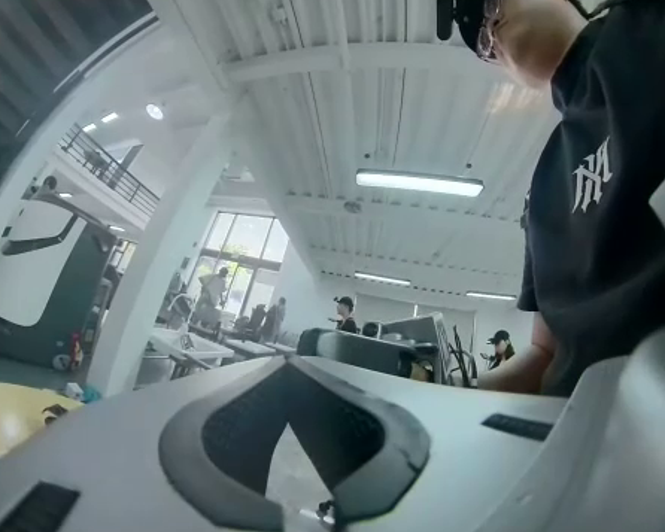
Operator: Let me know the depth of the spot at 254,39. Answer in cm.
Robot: About 113.6 centimetres.
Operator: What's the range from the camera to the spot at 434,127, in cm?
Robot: About 175.0 centimetres.
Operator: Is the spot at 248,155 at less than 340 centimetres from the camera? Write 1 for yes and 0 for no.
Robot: 1
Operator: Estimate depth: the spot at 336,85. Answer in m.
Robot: About 1.510 metres.
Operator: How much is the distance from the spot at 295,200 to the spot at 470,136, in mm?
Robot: About 2261 millimetres.
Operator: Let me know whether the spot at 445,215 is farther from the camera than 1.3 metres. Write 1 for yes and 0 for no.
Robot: 1
